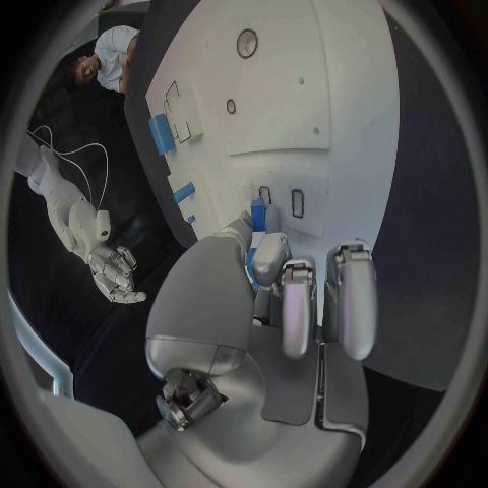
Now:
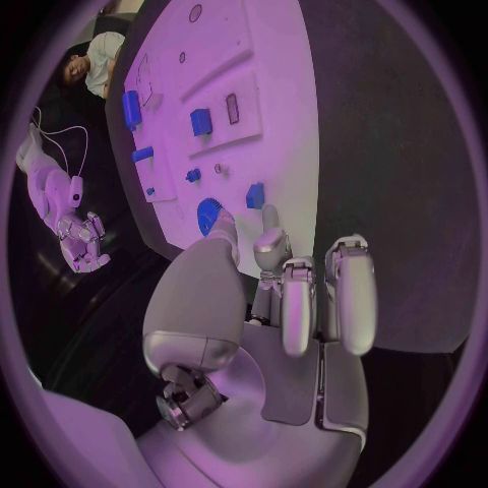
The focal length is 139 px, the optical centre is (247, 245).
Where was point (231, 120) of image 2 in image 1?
[294, 211]
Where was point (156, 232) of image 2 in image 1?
[192, 242]
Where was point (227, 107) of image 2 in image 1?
[291, 197]
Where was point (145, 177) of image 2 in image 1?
[184, 202]
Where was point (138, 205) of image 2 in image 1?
[172, 214]
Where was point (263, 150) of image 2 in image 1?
[319, 244]
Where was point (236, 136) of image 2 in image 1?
[296, 226]
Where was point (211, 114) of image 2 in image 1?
[272, 194]
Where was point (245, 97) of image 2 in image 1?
[313, 197]
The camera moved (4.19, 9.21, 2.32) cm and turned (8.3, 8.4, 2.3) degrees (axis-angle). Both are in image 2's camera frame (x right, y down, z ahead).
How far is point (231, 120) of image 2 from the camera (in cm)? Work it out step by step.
In image 1: (294, 211)
Lens distortion: too large to triangulate
Depth ≈ 11.7 cm
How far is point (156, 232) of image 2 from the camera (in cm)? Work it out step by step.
In image 1: (192, 242)
Lens distortion: too large to triangulate
Depth ≈ 37.4 cm
